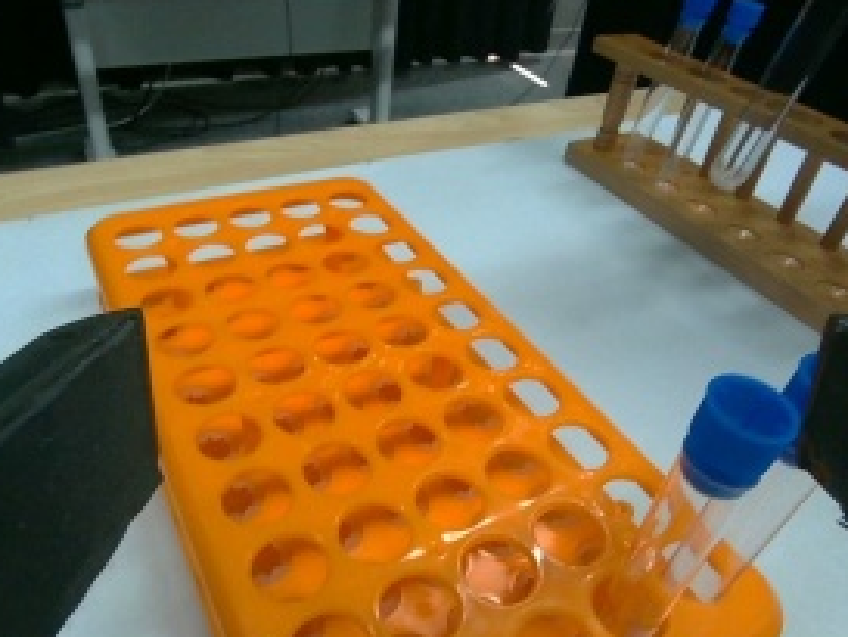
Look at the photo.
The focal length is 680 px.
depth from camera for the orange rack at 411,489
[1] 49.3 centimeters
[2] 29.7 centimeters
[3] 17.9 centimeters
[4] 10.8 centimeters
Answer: 3
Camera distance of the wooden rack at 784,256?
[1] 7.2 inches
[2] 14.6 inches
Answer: 2
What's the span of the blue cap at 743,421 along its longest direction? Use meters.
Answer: 0.022 meters
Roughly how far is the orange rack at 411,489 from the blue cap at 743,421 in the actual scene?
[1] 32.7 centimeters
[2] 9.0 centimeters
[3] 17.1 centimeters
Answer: 2
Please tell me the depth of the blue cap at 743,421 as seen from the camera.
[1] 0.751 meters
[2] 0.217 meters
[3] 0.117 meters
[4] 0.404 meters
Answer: 3
